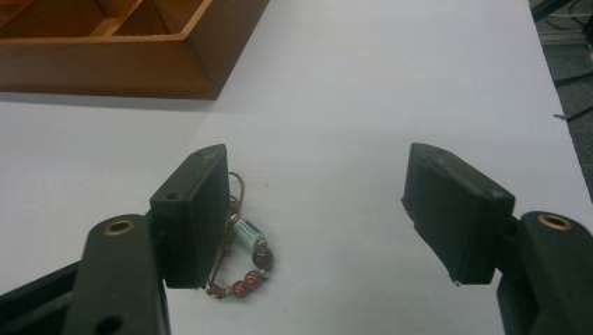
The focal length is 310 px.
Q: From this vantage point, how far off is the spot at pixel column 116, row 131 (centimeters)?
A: approx. 22.7 cm
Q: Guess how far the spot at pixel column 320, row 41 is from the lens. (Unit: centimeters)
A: approx. 24.2 cm
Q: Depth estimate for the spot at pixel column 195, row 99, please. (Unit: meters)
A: approx. 0.230 m
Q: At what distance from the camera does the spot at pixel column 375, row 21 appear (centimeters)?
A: approx. 24.4 cm
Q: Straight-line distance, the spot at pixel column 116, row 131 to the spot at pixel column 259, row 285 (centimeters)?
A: approx. 16.6 cm
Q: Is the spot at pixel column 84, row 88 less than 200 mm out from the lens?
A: no
